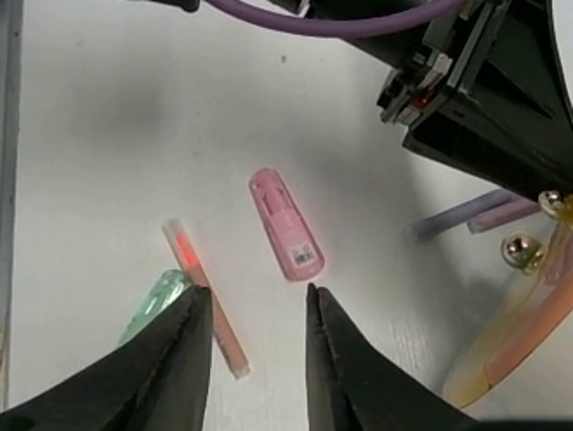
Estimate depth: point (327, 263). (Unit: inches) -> 18.4
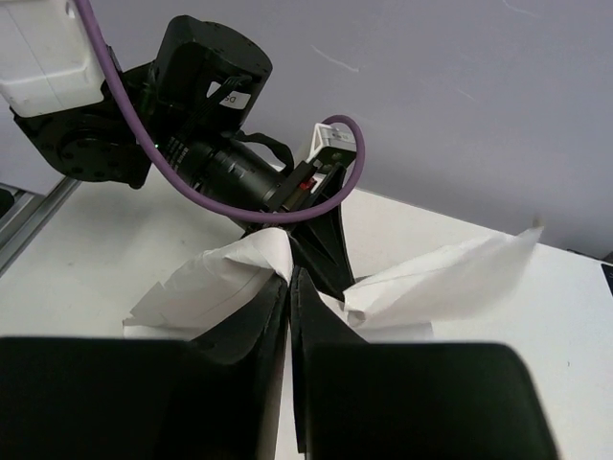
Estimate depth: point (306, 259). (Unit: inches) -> 10.3
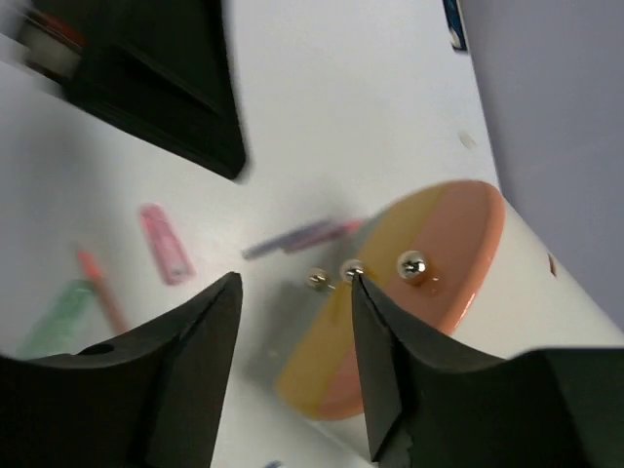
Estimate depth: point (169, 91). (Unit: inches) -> 5.9
